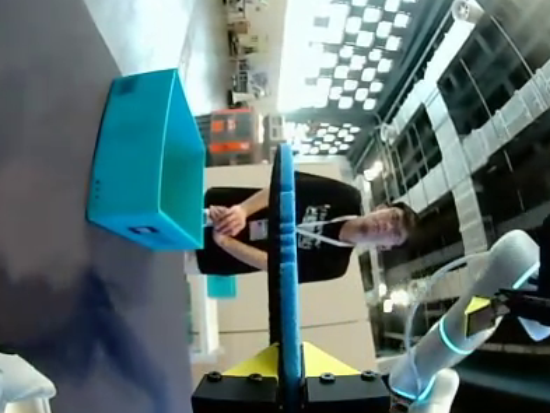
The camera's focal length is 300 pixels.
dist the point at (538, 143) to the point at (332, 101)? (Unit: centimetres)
About 513 centimetres
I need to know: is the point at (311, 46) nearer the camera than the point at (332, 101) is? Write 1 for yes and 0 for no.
1
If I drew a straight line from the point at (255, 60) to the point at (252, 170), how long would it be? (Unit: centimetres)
About 452 centimetres
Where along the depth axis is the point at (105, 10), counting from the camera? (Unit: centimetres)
About 149 centimetres
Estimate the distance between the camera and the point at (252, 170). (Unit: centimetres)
About 288 centimetres
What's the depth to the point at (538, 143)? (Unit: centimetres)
About 289 centimetres
